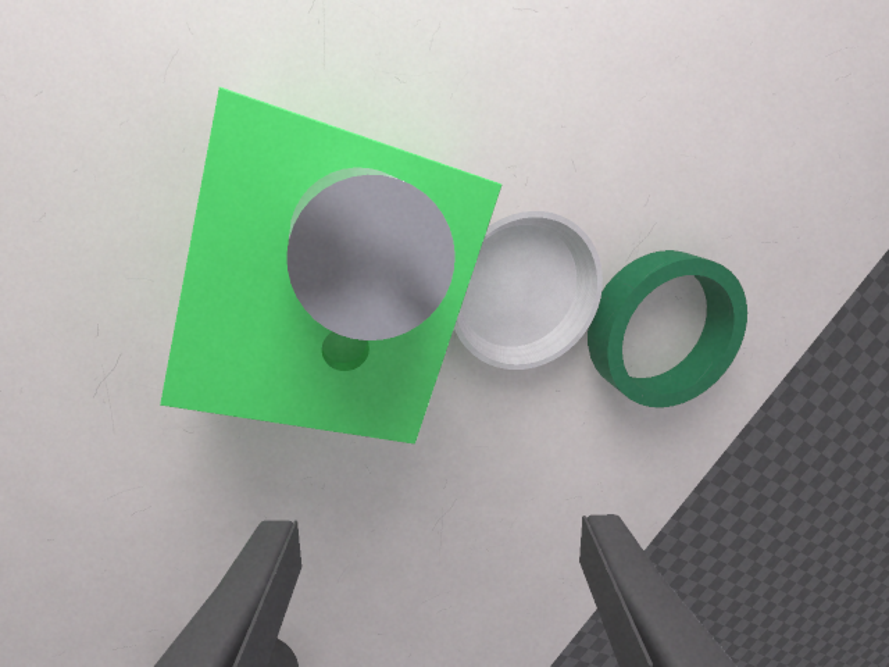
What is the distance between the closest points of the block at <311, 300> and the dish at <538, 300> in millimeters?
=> 13
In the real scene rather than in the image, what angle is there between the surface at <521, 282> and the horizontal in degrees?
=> 0
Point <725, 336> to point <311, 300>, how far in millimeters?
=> 275
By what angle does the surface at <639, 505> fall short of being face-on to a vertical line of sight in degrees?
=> 0
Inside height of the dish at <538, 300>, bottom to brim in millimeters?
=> 13
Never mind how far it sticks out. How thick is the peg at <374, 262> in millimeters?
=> 52
